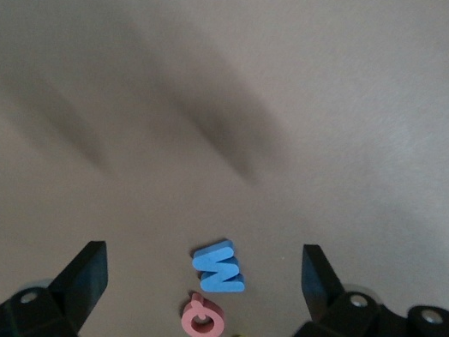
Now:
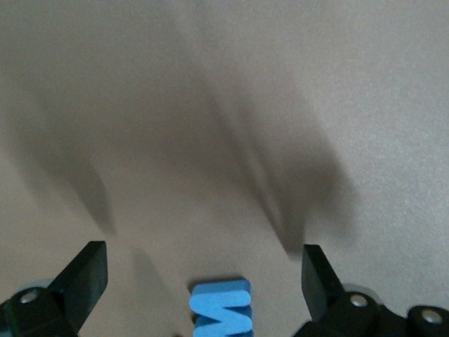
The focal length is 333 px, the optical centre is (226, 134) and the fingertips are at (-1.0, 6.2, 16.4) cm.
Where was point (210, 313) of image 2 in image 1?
[208, 268]
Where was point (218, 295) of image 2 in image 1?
[211, 254]
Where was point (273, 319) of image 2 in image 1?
[255, 263]
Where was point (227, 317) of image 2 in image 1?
[221, 268]
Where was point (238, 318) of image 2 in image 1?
[229, 267]
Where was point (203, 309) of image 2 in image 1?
[203, 266]
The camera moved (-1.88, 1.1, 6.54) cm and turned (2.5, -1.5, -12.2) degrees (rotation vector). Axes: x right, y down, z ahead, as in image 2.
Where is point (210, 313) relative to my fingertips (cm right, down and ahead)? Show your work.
In image 1: (208, 268)
Lens distortion: small
Corrected for the turn = (208, 268) rotated by (-2.5, 1.5, 12.2) degrees = (187, 279)
Disparity in y = 279 - 313 = -34 px
Pixels from centre = 279 - 134 = 145 px
Depth = (focal length × move down - pixels from centre × move ahead) / disparity = (333 × 1.1 - 145 × 6.54) / (-34) = (366.3 - 948.3) / (-34) = -582 / (-34) = 17.1 cm
Right of the camera = (x - centre x) × depth / focal length = (210 - 226) × 17.1 / 333 = -0.8 cm
Down from the camera = (y - centre y) × depth / focal length = (313 - 134) × 17.1 / 333 = 9.2 cm
Offset = (right, down, depth) - fingertips = (-0.8, 9.2, 17.1) - (-1.0, 6.2, 16.4) = (0.2, 3.0, 0.7) cm
Between the fingers? no
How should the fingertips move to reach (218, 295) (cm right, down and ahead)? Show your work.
In image 1: (211, 254)
Lens distortion: small
Corrected for the turn = (211, 254) rotated by (-2.5, 1.5, 12.2) degrees = (193, 265)
Disparity in y = 265 - 295 = -30 px
Pixels from centre = 265 - 134 = 131 px
Depth = (focal length × move down - pixels from centre × move ahead) / disparity = (333 × 1.1 - 131 × 6.54) / (-30) = (366.3 - 856.74) / (-30) = -490.44 / (-30) = 16.3 cm
Right of the camera = (x - centre x) × depth / focal length = (218 - 226) × 16.3 / 333 = -0.4 cm
Down from the camera = (y - centre y) × depth / focal length = (295 - 134) × 16.3 / 333 = 7.9 cm
Offset = (right, down, depth) - fingertips = (-0.4, 7.9, 16.3) - (-1.0, 6.2, 16.4) = (0.6, 1.7, -0.1) cm
Between the fingers? maybe
